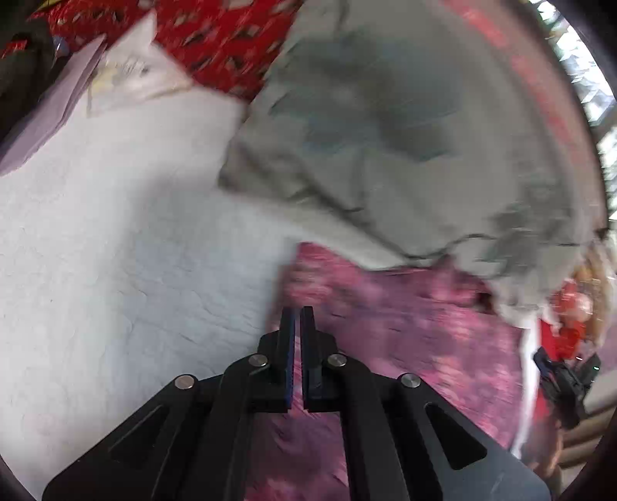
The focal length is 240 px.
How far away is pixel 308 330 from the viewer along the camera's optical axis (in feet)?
0.32

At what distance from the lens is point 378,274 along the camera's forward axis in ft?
0.66

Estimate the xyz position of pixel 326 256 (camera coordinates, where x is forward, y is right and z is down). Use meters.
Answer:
(0.182, 0.022, 0.004)

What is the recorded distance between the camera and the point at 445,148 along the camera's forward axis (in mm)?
162

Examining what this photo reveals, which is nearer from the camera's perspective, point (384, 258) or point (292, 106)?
point (292, 106)

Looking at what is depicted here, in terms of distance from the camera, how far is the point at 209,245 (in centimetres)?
16.8

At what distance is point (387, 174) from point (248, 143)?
12.2cm

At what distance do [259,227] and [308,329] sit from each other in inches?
4.45

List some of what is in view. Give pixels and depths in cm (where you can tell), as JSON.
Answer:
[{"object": "white textured bedsheet", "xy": [115, 251], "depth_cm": 13.5}, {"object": "crumpled grey-white printed garment", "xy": [385, 135], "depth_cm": 16.5}, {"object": "blurred pink patterned cloth", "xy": [405, 331]}]

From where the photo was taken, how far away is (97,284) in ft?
0.39

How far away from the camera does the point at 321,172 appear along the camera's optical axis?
17.7 centimetres

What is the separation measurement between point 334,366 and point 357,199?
14.5cm

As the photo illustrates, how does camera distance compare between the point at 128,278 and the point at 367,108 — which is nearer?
the point at 128,278

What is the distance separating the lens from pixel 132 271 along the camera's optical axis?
136mm

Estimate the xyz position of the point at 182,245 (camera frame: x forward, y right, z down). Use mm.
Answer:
(160, -86, -5)

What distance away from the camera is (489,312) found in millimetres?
228

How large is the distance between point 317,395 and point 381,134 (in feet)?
0.60

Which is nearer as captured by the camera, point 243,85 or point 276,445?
point 276,445
